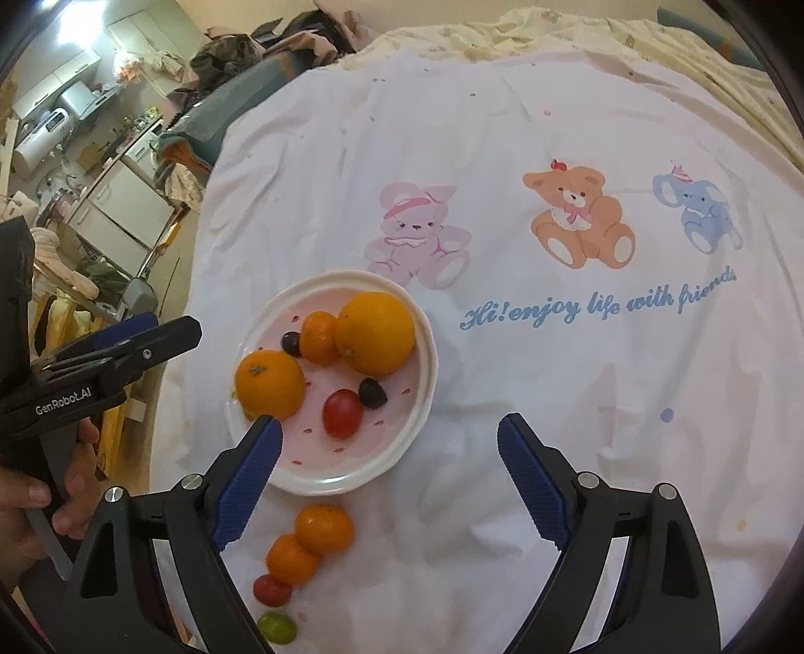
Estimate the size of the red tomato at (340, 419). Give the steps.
True size: about 4.0 cm
Endpoints: (335, 438), (349, 389)
Apparent size = sqrt((349 - 335)^2 + (438 - 389)^2) = 51 px
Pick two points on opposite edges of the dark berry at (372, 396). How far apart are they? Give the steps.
True size: about 2.4 cm
Endpoints: (362, 381), (380, 407)
Apparent size = sqrt((380 - 362)^2 + (407 - 381)^2) = 32 px
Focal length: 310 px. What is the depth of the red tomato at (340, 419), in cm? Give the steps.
Distance = focal length * true size / apparent size = 310 * 4.0 / 51 = 24.3 cm
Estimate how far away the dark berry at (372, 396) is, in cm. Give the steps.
Distance = focal length * true size / apparent size = 310 * 2.4 / 32 = 23.2 cm
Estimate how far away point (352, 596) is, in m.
0.165
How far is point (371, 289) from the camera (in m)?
0.270
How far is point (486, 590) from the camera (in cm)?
14.1
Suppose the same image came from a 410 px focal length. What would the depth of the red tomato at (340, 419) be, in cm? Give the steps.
Distance = focal length * true size / apparent size = 410 * 4.0 / 51 = 32.2 cm
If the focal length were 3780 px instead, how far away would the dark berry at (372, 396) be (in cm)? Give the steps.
Distance = focal length * true size / apparent size = 3780 * 2.4 / 32 = 283.5 cm
